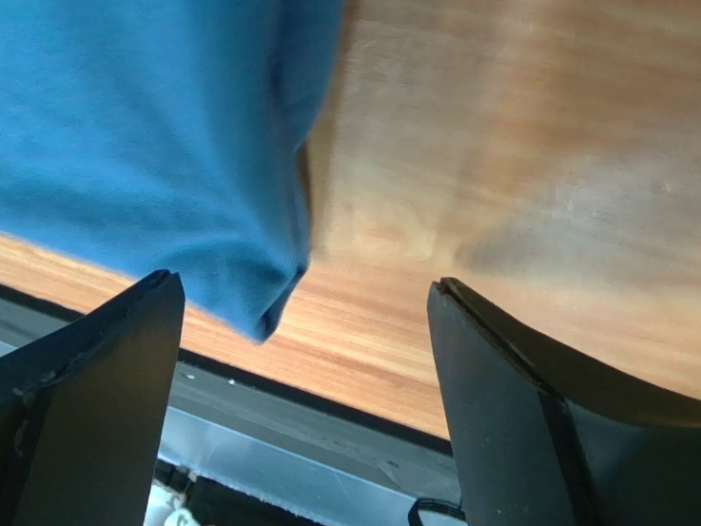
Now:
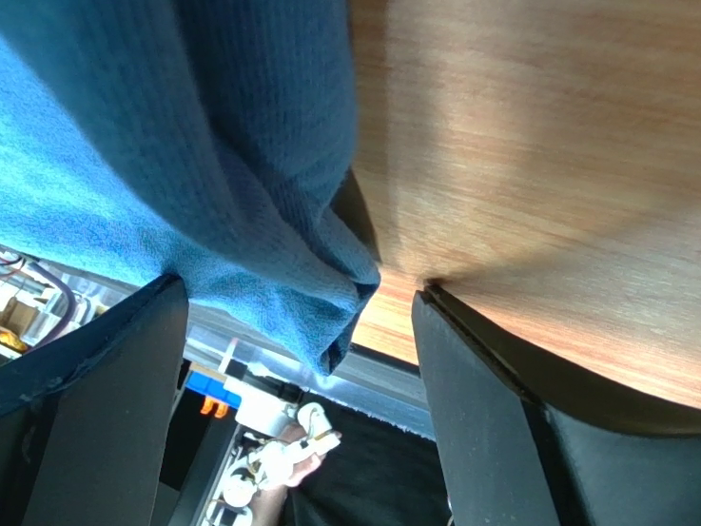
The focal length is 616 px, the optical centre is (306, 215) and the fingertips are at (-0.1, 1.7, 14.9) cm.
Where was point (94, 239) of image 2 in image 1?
[65, 213]
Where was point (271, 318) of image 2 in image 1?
[215, 290]
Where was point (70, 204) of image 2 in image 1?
[53, 175]
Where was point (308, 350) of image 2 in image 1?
[248, 313]
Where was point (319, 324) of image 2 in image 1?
[260, 289]
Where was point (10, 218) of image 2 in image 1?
out of view
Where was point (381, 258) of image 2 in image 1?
[313, 238]
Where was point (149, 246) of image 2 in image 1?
[119, 218]
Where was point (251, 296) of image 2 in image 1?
[198, 268]
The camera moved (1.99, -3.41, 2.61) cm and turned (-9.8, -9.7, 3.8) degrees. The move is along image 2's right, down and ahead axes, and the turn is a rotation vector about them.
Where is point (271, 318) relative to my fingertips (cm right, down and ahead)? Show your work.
Same point in image 1: (215, 290)
Lens distortion: small
Corrected for the turn = (215, 290) rotated by (9.8, 9.7, -3.8) degrees = (322, 186)
Shift in y = 186 - 318 = -132 px
Pixels from centre = 186 - 215 = -29 px
Depth = (focal length * move down - pixels from centre * move ahead) / shift = (616 * (-3.41) - (-29) * 2.61) / (-132) = (-2100.56 - (-75.69)) / (-132) = -2024.87 / (-132) = 15.3 cm
Right of the camera = (x - centre x) * depth / focal length = (271 - 306) * 15.3 / 616 = -0.9 cm
Down from the camera = (y - centre y) * depth / focal length = (318 - 215) * 15.3 / 616 = 2.6 cm
Offset = (right, down, depth) - fingertips = (-0.9, 2.6, 15.3) - (-0.1, 1.7, 14.9) = (-0.8, 0.9, 0.4) cm
Between the fingers? yes
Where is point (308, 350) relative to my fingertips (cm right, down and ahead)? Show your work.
Same point in image 1: (248, 313)
Lens distortion: small
Corrected for the turn = (248, 313) rotated by (9.8, 9.7, -3.8) degrees = (356, 207)
Shift in y = 207 - 350 = -143 px
Pixels from centre = 207 - 215 = -8 px
Depth = (focal length * move down - pixels from centre * move ahead) / shift = (616 * (-3.41) - (-8) * 2.61) / (-143) = (-2100.56 - (-20.88)) / (-143) = -2079.68 / (-143) = 14.5 cm
Right of the camera = (x - centre x) * depth / focal length = (308 - 306) * 14.5 / 616 = 0.0 cm
Down from the camera = (y - centre y) * depth / focal length = (350 - 215) * 14.5 / 616 = 3.2 cm
Offset = (right, down, depth) - fingertips = (0.0, 3.2, 14.5) - (-0.1, 1.7, 14.9) = (0.1, 1.5, -0.4) cm
Between the fingers? yes
